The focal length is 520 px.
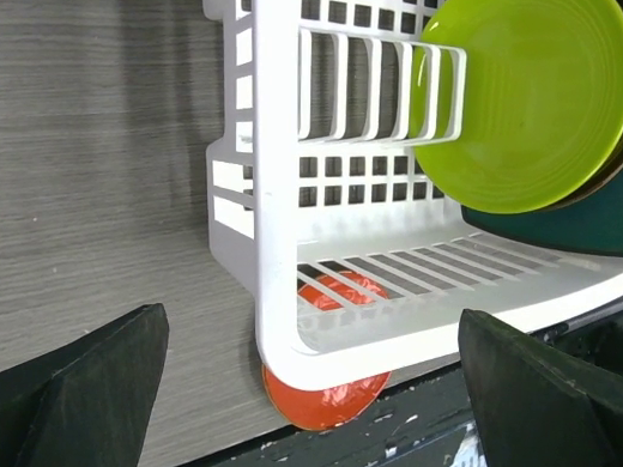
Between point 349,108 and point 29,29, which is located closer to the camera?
point 29,29

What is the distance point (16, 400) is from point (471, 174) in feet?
1.044

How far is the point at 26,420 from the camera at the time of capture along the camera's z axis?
7.7 cm

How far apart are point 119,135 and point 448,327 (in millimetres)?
208

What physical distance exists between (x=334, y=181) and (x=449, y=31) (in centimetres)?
12.5

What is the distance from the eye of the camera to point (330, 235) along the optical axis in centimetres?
36.5

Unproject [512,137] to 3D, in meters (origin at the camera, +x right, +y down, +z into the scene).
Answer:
(0.127, -0.061, 0.327)

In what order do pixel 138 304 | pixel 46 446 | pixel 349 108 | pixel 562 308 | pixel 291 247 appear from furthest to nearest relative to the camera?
pixel 349 108 > pixel 138 304 > pixel 562 308 > pixel 291 247 > pixel 46 446

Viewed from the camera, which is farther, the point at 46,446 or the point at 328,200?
the point at 328,200

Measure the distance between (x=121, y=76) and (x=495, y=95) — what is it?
0.228 m

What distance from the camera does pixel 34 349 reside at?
291mm

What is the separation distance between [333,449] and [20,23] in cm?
35.9

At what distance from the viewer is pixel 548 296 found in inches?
11.32

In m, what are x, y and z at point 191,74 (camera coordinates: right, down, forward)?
(-0.071, -0.094, 0.311)

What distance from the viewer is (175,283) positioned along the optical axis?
1.072 feet

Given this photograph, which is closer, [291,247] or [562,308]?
[291,247]

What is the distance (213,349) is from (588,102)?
27.6 centimetres

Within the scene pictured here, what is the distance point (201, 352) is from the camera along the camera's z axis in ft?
1.126

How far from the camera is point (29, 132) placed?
10.77 inches

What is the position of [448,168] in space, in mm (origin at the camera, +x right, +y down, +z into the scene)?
(95, -45, 359)

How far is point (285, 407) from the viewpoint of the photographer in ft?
1.181

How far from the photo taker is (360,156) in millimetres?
367

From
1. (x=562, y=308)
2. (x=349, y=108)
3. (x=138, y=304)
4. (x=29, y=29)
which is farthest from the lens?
(x=349, y=108)
